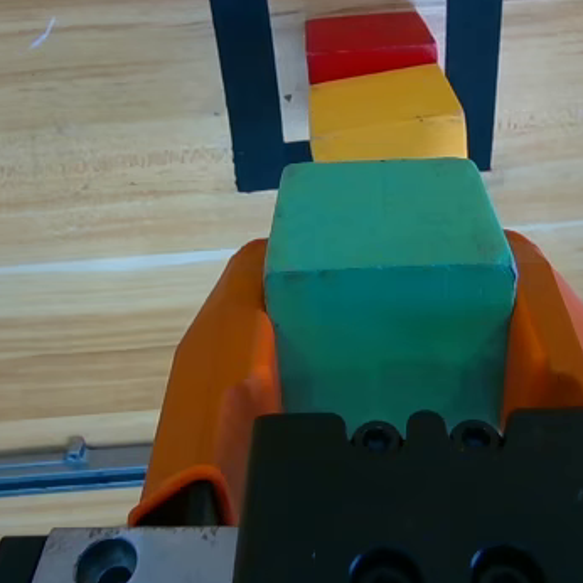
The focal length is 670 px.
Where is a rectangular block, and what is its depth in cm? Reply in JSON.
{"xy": [393, 115], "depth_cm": 17.3}
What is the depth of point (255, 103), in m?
0.25
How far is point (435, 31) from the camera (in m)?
0.24
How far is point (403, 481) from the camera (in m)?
0.07
